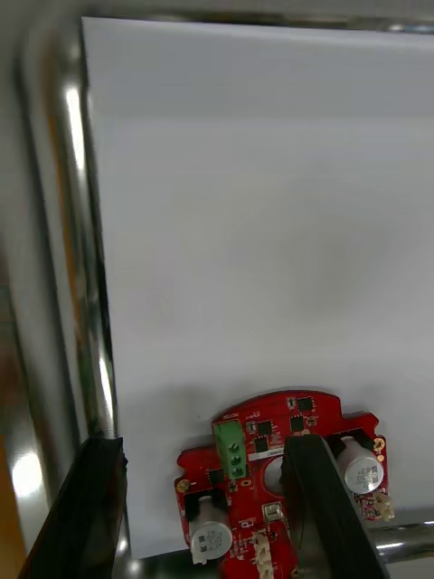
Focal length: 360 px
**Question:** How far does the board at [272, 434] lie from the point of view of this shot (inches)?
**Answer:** 5.7

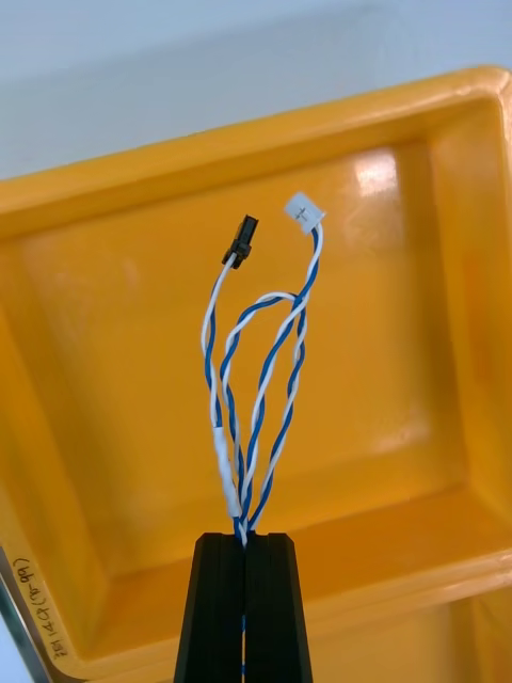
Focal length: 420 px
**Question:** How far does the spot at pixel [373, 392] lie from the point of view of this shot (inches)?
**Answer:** 12.5

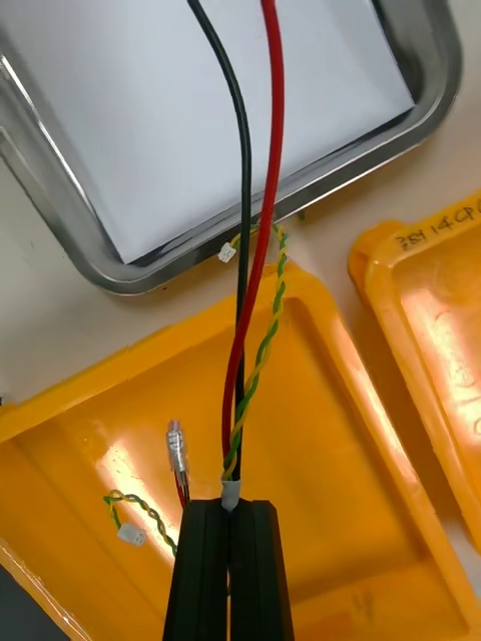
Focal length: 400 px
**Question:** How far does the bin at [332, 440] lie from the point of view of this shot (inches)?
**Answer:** 12.9

